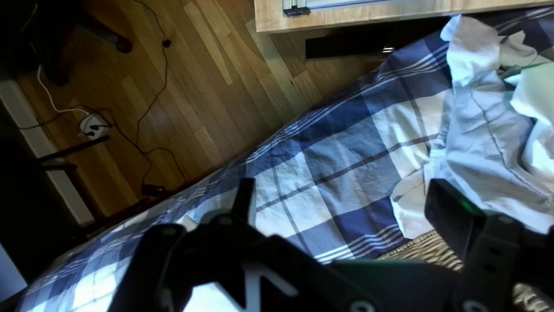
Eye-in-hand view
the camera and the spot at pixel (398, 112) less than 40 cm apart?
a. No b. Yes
a
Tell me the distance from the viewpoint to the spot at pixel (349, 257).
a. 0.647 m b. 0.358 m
a
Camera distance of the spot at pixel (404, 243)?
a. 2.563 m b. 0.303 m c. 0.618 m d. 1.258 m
c
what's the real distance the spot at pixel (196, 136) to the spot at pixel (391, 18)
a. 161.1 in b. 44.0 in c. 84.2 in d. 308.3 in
b
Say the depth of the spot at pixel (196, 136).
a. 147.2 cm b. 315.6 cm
a
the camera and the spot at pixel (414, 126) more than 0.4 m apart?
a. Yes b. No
a
